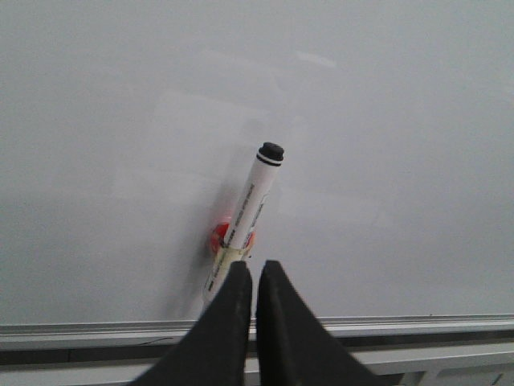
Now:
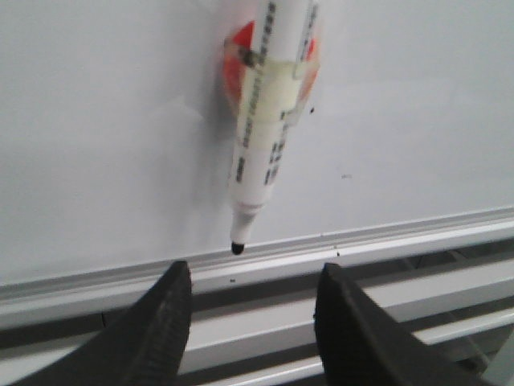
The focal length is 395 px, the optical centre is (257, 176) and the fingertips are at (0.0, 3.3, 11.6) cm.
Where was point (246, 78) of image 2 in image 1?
[219, 250]
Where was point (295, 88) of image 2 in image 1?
[240, 256]
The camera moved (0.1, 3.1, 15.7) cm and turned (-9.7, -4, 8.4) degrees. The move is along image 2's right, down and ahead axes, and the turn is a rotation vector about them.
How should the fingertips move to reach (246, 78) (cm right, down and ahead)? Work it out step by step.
Same point in image 1: (219, 250)
Lens distortion: small
Corrected for the turn = (219, 250) rotated by (9.7, 4, -8.4) degrees = (253, 185)
Shift in y = 185 - 78 = 107 px
Pixels from centre = 185 - 176 = 9 px
Depth = (focal length * move down - pixels from centre * move ahead) / shift = (395 * 3.1 - 9 * 15.7) / 107 = (1224.5 - 141.3) / 107 = 1083.2 / 107 = 10.1 cm
Right of the camera = (x - centre x) * depth / focal length = (246 - 257) * 10.1 / 395 = -0.3 cm
Down from the camera = (y - centre y) * depth / focal length = (78 - 176) * 10.1 / 395 = -2.5 cm
Offset = (right, down, depth) - fingertips = (-0.3, -2.5, 10.1) - (0.0, 3.3, 11.6) = (-0.3, -5.8, -1.5) cm
Is that point where the fingertips would close? no
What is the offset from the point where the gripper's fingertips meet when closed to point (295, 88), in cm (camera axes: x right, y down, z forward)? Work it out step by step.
Same point in image 1: (240, 256)
Lens distortion: small
Corrected for the turn = (240, 256) rotated by (9.7, 4, -8.4) degrees = (274, 188)
Shift in y = 188 - 88 = 100 px
Pixels from centre = 188 - 176 = 12 px
Depth = (focal length * move down - pixels from centre * move ahead) / shift = (395 * 3.1 - 12 * 15.7) / 100 = (1224.5 - 188.4) / 100 = 1036.1 / 100 = 10.4 cm
Right of the camera = (x - centre x) * depth / focal length = (295 - 257) * 10.4 / 395 = 1.0 cm
Down from the camera = (y - centre y) * depth / focal length = (88 - 176) * 10.4 / 395 = -2.3 cm
Offset = (right, down, depth) - fingertips = (1.0, -2.3, 10.4) - (0.0, 3.3, 11.6) = (1.0, -5.6, -1.2) cm
Is that point where the fingertips would close? no
